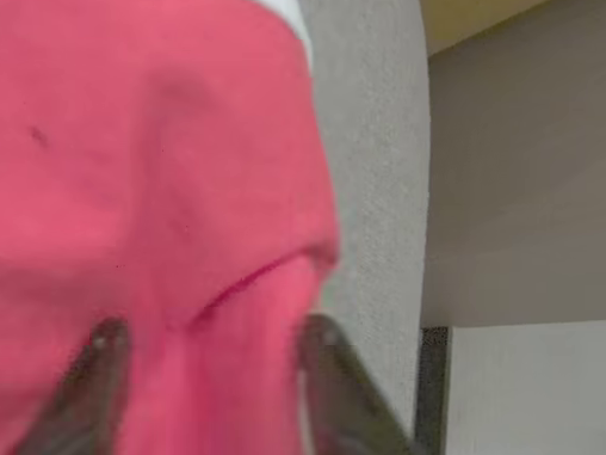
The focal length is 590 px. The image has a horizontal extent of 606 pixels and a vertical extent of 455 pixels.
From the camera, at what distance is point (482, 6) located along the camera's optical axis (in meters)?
0.484

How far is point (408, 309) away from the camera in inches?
10.73

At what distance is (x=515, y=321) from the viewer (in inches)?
27.76

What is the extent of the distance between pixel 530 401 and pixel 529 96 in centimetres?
36.3

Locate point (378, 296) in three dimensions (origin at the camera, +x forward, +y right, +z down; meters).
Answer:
(0.249, 0.031, 0.029)

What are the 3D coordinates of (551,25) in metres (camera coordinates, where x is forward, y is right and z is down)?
(0.495, 0.185, -0.151)

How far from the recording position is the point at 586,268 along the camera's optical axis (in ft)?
1.654

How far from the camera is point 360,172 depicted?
0.256 meters

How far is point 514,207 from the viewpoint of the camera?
0.485 metres

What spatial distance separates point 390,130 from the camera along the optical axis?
0.940 ft

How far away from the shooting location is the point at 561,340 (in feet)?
2.239

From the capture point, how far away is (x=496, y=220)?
19.46 inches

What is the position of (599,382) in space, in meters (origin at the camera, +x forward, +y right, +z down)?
(0.644, 0.302, 0.161)

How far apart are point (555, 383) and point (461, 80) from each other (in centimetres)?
35.5
